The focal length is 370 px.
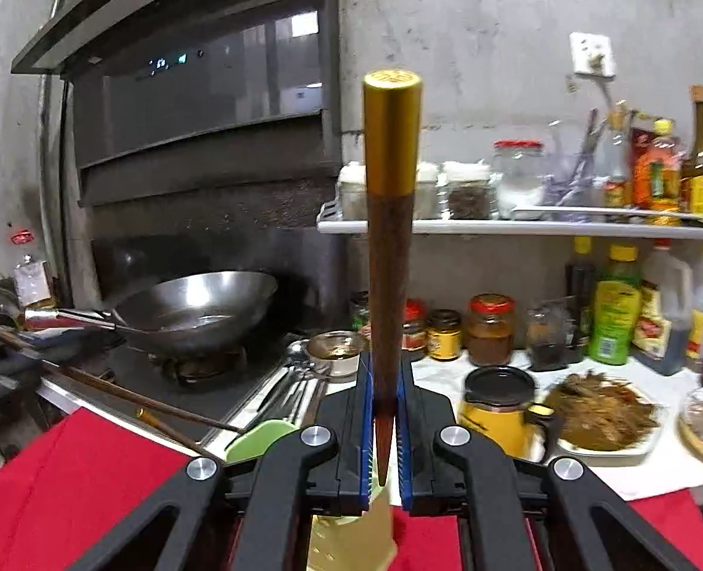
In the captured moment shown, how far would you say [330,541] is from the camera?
24.0 centimetres

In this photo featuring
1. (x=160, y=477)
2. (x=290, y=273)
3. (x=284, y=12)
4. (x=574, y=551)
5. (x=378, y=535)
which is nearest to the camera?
(x=574, y=551)

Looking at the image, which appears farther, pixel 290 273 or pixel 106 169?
pixel 106 169

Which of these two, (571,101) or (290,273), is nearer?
(571,101)

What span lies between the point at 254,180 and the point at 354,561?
712 mm

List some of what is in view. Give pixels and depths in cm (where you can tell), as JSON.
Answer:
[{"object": "wok", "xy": [199, 307], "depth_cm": 80.9}, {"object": "red cloth", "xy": [98, 474], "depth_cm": 39.4}, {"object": "green utensil holder", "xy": [259, 441]}]

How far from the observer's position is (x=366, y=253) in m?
0.76

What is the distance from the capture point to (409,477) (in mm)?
67

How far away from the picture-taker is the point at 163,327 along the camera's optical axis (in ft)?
2.44

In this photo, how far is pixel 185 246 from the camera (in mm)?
893

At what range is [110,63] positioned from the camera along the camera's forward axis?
72.6 cm

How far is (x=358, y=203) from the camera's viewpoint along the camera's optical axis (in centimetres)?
63.3

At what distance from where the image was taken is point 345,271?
0.78 meters

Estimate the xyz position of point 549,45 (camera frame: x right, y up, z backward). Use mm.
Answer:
(372, 463, -518)

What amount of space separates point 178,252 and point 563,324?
922 millimetres

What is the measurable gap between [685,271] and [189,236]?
111.8 centimetres

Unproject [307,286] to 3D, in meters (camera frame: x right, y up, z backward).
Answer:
(-0.098, -0.002, -0.817)

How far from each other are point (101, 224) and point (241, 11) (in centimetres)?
79.8
